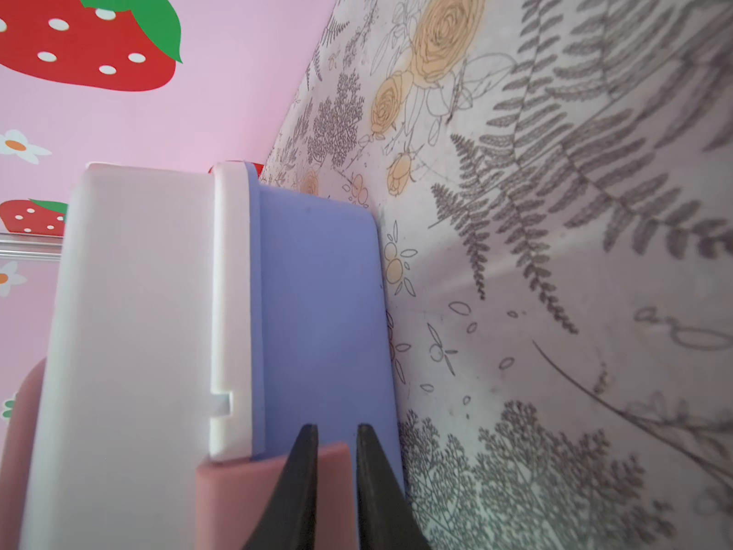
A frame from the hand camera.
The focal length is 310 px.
The surface at <146, 473> appears at a camera distance of 8.7 centimetres.
Comparing how far the surface at <7, 311> and the surface at <223, 381> are from the camera, the nearer is the surface at <223, 381>.
The surface at <590, 187> is at a depth of 8.6 centimetres.
The distance between the lens and the surface at <33, 256> is 52.7 centimetres.
From where the picture was taken, the surface at <611, 138> is about 8.3 centimetres away.
The camera is separated from the surface at <551, 57> by 9.5 centimetres.
